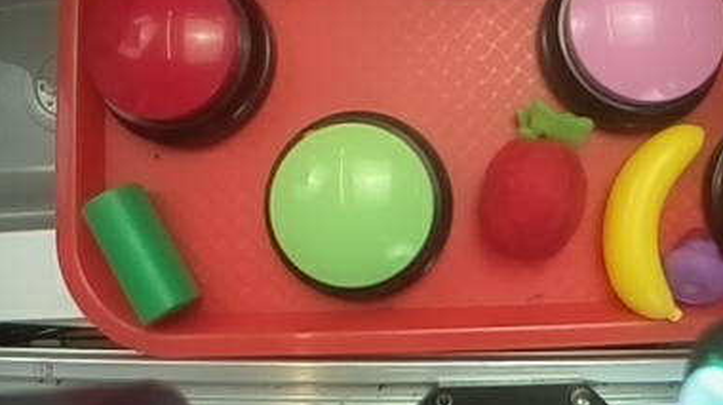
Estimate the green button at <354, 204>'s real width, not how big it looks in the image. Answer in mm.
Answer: 82
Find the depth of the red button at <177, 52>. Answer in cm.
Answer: 27.6
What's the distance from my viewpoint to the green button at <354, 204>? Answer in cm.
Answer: 27.2
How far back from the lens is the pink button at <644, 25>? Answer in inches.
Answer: 11.0
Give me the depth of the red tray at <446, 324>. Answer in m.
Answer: 0.292
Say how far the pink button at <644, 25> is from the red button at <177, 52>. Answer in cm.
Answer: 20.9
